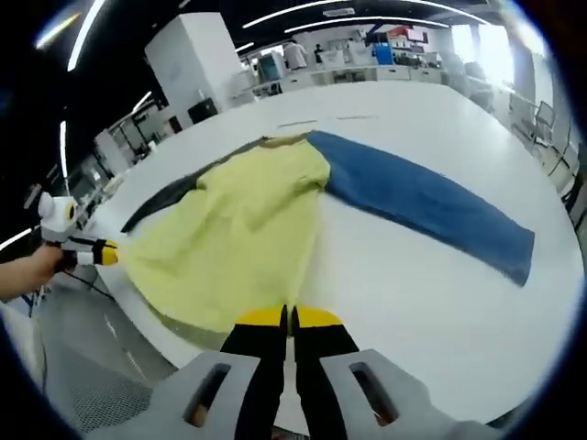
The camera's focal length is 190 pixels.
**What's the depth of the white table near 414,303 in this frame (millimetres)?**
Roughly 130mm from the viewpoint.

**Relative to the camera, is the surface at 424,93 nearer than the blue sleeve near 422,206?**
no

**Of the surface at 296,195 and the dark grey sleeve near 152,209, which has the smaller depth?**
The surface at 296,195 is closer to the camera.

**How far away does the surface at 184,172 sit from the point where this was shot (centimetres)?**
Close to 51.3cm.

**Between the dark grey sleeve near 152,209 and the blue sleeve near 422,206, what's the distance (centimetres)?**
Around 55.2cm, point to point.

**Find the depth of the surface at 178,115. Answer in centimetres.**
About 265.0cm from the camera.

